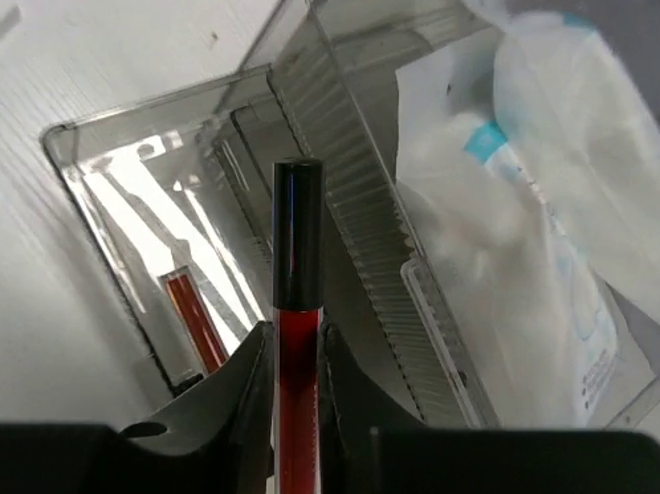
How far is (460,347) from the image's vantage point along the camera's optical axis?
0.559 ft

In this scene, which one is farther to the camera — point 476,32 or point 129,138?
point 129,138

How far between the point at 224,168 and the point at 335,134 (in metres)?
0.12

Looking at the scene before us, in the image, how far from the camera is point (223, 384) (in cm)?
9.5

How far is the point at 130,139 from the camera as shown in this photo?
11.19 inches

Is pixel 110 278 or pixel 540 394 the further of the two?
pixel 110 278

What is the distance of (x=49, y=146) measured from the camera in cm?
26.7

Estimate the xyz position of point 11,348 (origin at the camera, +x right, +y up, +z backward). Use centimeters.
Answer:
(-15.9, -5.1, -25.1)

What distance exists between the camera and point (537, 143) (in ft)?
0.61

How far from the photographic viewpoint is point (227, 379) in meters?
0.10

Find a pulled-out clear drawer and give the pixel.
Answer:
[81,156]

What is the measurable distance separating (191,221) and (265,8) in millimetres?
141

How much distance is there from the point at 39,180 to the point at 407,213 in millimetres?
197

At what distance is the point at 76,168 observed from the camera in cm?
27.1

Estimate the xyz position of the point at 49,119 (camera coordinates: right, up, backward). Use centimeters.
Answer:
(-14.6, 6.6, -26.9)

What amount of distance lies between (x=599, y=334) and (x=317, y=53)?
14.6 centimetres

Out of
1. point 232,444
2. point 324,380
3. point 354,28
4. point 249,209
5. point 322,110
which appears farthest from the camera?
point 249,209

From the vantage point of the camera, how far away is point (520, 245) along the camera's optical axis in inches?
7.09
